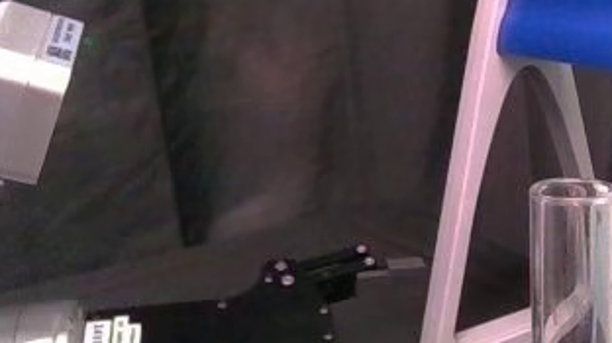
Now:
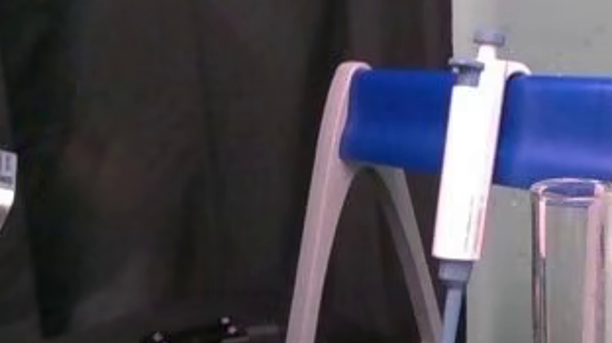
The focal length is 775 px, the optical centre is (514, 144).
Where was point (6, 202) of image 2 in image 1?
[60, 86]
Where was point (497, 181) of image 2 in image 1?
out of view
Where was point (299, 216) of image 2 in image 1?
[445, 126]
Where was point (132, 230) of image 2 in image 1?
[271, 135]
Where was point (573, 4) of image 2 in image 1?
out of view
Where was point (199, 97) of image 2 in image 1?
out of view
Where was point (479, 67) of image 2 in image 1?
out of view
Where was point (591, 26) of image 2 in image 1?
out of view
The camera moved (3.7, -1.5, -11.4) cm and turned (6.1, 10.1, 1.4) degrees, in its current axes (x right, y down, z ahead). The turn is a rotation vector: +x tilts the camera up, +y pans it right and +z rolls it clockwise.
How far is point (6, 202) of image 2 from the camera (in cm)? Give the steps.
Same point in image 1: (60, 86)
Lens distortion: small
With the camera's turn undone = (60, 86) rotated by (-6.1, -10.1, -1.4) degrees = (-146, 181)
Parallax in x = -146 - 6 = -152 px
Pixels from centre = -146 - 514 = -660 px
Depth = (focal length * move right - pixels from centre * move ahead) / parallax = (775 * 3.7 - (-660) * (-11.4)) / (-152) = (2867.5 - 7524) / (-152) = -4656.5 / (-152) = 30.6 cm
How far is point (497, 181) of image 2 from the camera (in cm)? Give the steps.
Same point in image 1: out of view, so can't triangulate
Estimated depth ≈ 47.5 cm
